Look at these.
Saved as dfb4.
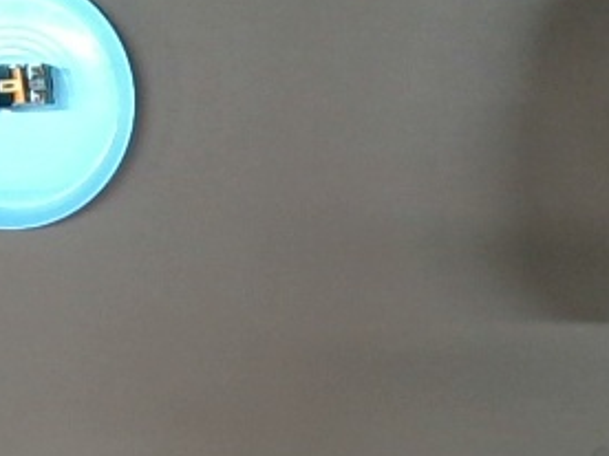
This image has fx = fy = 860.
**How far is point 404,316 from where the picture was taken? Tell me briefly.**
The camera is 66.8 centimeters from point 404,316.

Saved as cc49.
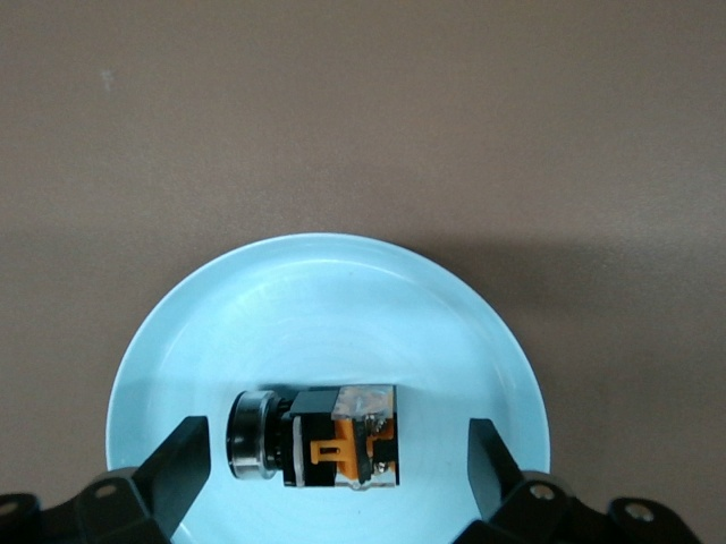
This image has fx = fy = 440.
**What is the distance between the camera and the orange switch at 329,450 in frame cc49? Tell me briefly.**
Looks like 16.6 centimeters.

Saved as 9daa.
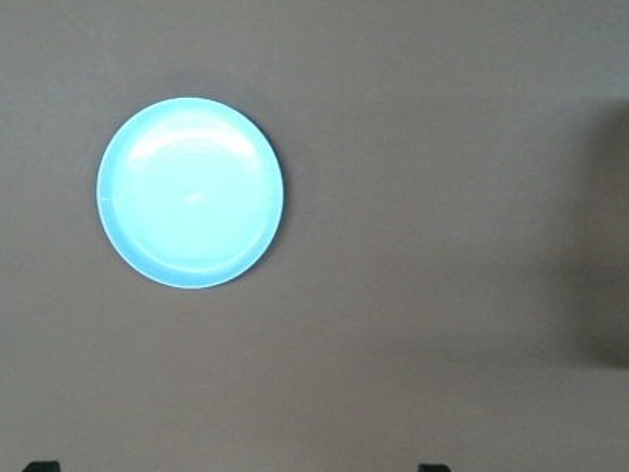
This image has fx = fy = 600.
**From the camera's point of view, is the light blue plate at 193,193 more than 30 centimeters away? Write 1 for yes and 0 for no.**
1

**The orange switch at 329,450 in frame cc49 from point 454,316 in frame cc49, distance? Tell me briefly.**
approx 7.2 centimeters

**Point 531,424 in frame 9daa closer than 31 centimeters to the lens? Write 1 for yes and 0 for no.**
0

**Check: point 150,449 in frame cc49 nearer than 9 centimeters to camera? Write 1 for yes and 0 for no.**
0

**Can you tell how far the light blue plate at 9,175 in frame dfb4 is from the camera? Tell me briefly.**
I'd say 61.5 centimeters.

